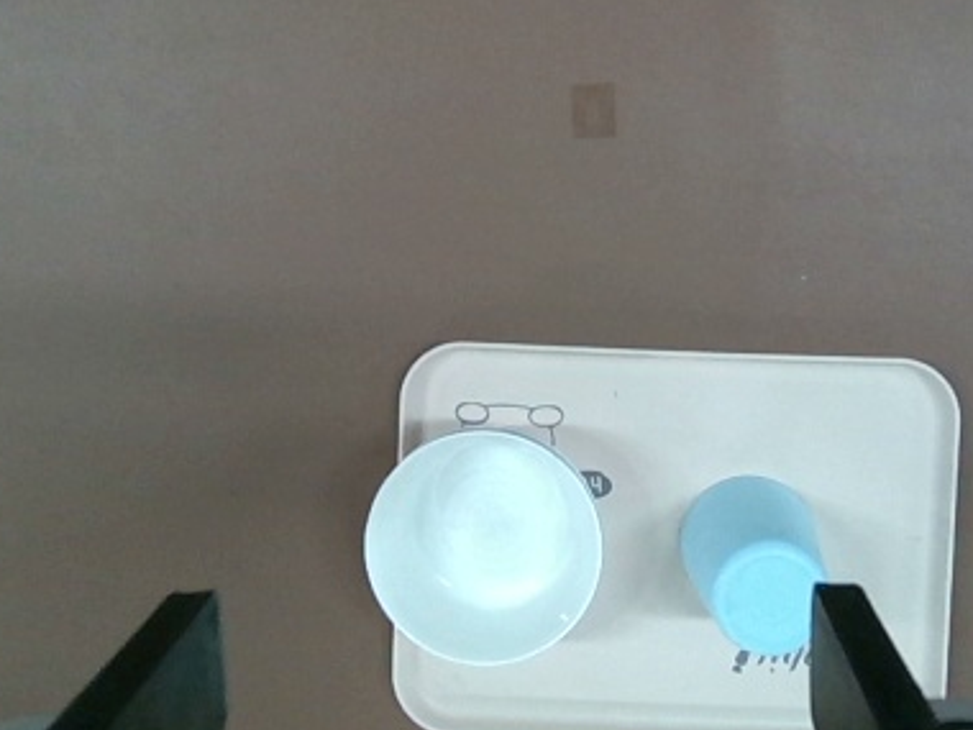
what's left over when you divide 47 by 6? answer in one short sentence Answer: the remainder is 5.
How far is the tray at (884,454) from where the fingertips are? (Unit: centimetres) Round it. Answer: 42
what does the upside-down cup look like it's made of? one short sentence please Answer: it looks like it's made of plastic.
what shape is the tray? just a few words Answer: rectangle with rounded corners
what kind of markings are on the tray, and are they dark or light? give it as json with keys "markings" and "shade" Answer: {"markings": "line drawing and lettering", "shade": "dark"}
